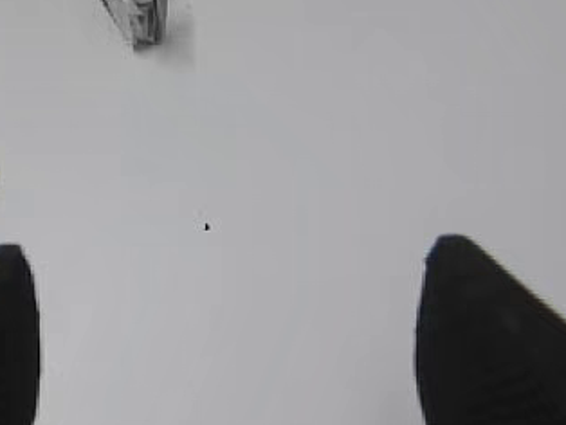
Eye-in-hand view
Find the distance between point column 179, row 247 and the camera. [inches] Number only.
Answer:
14.2
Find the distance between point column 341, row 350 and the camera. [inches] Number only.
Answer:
13.4
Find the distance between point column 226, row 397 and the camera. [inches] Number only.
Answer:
13.1
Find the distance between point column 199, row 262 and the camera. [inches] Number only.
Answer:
14.0
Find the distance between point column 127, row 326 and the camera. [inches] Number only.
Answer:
13.6
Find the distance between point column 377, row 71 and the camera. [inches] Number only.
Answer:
15.7
